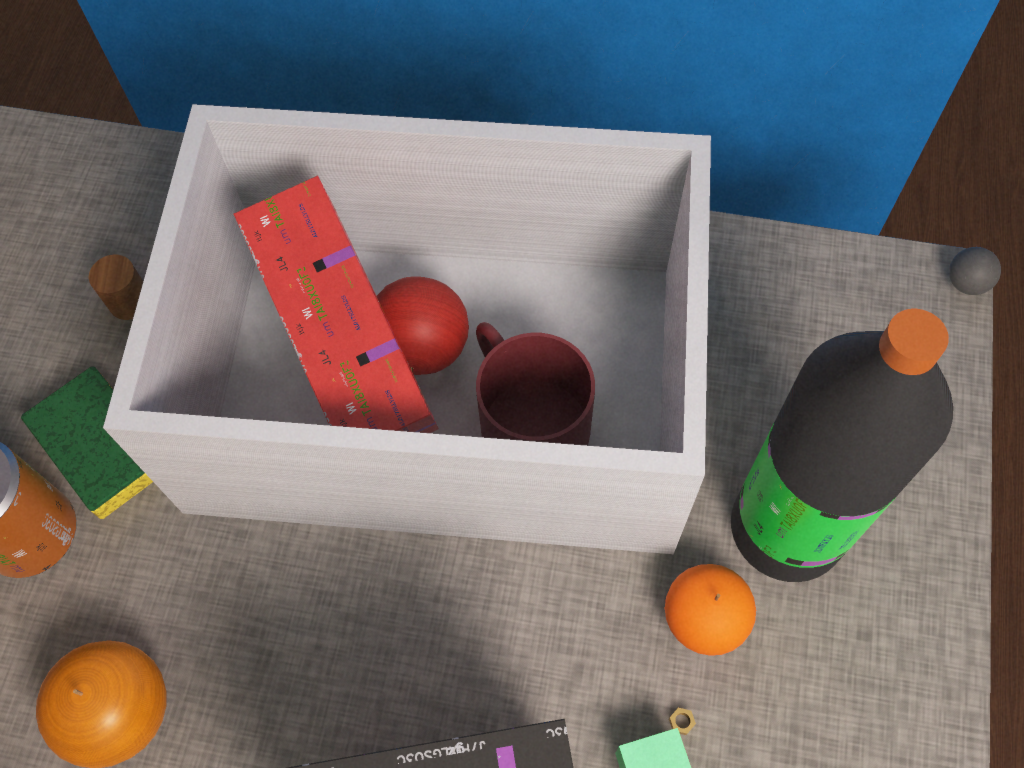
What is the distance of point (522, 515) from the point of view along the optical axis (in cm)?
76.6

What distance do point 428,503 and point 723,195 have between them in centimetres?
82.7

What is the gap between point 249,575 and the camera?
817mm

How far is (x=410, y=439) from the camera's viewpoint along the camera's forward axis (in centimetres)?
67.7

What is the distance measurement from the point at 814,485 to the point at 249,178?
0.493m

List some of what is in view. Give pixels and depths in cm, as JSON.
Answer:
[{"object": "sponge", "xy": [86, 443], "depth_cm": 83.8}, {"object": "nut", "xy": [687, 715], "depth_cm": 76.0}]

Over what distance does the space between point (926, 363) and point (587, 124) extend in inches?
34.90

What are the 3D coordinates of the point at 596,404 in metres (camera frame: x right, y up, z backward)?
(0.068, -0.016, -0.868)

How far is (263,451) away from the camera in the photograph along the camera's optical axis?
697mm

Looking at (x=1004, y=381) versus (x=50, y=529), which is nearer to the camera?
(x=50, y=529)

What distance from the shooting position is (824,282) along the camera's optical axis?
3.002 ft

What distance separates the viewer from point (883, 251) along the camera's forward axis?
3.041 ft

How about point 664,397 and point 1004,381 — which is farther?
point 1004,381

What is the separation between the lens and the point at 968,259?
879 millimetres

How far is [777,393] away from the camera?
2.860 ft

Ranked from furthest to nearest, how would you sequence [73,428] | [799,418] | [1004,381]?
1. [1004,381]
2. [73,428]
3. [799,418]

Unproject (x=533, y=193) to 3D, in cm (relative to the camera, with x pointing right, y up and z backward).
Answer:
(1.7, 14.7, -83.4)

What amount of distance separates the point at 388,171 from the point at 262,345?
0.187 meters
